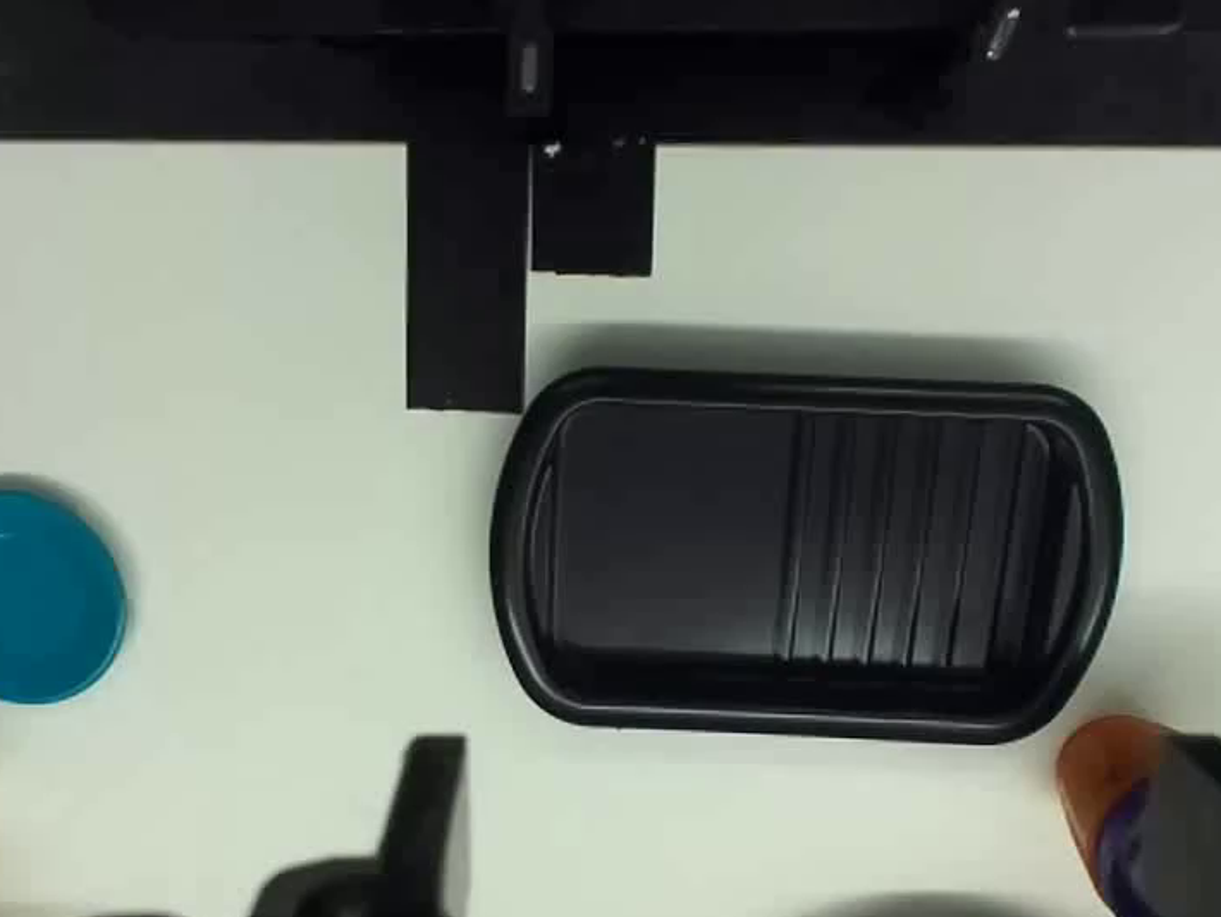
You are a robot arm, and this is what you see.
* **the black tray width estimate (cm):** 15.2
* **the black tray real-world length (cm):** 25.6
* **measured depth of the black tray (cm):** 54.6
